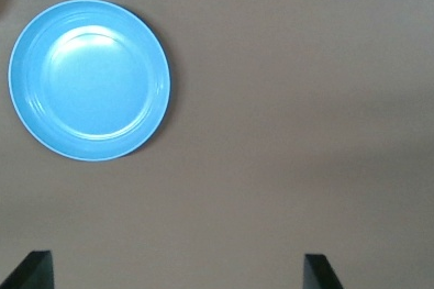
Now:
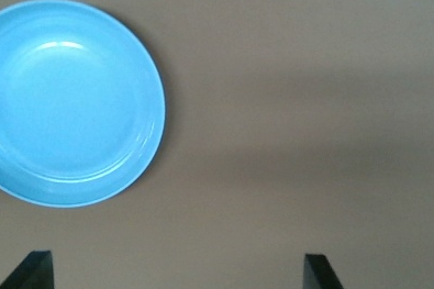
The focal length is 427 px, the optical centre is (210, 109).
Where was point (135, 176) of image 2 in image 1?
[152, 130]
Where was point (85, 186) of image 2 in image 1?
[115, 143]
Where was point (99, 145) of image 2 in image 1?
[123, 110]
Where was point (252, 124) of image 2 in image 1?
[242, 82]
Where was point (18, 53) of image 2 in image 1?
[56, 44]
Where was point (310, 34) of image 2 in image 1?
[279, 4]
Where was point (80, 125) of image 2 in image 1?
[107, 96]
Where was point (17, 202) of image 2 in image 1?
[64, 163]
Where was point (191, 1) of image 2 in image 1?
out of view
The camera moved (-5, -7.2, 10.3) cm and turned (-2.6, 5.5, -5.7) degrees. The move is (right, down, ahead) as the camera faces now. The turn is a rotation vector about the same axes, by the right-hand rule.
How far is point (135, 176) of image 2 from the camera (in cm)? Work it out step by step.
Same point in image 1: (152, 130)
Lens distortion: small
With the camera's turn undone = (152, 130) rotated by (2.6, -5.5, 5.7) degrees = (109, 103)
Disparity in y = 103 - 176 = -73 px
Pixels from centre = 103 - 109 = -6 px
Depth = (focal length * move down - pixels from centre * move ahead) / disparity = (427 * (-7.2) - (-6) * 10.3) / (-73) = (-3074.4 - (-61.8)) / (-73) = -3012.6 / (-73) = 41.3 cm
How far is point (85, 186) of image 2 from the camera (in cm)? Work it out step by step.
Same point in image 1: (115, 143)
Lens distortion: small
With the camera's turn undone = (115, 143) rotated by (2.6, -5.5, 5.7) degrees = (69, 112)
Disparity in y = 112 - 186 = -74 px
Pixels from centre = 112 - 109 = 3 px
Depth = (focal length * move down - pixels from centre * move ahead) / disparity = (427 * (-7.2) - 3 * 10.3) / (-74) = (-3074.4 - 30.9) / (-74) = -3105.3 / (-74) = 42.0 cm
